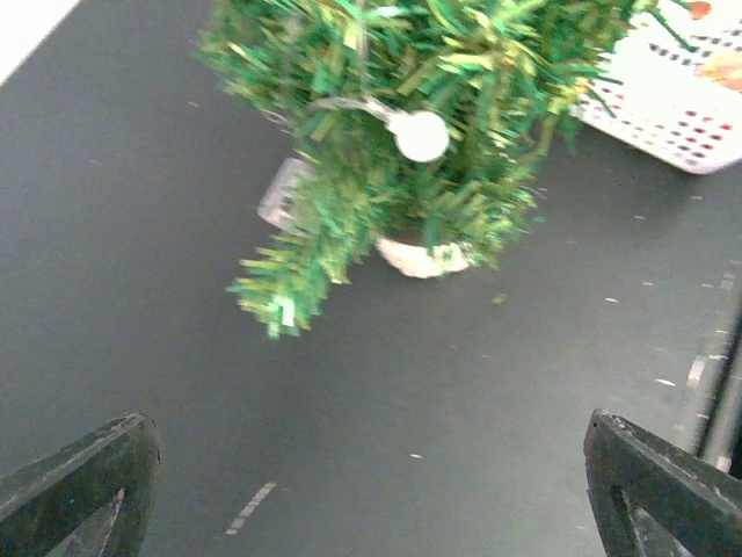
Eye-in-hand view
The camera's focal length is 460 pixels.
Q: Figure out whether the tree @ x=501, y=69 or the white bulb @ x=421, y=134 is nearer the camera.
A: The tree.
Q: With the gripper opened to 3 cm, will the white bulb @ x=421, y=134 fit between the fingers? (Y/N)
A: Y.
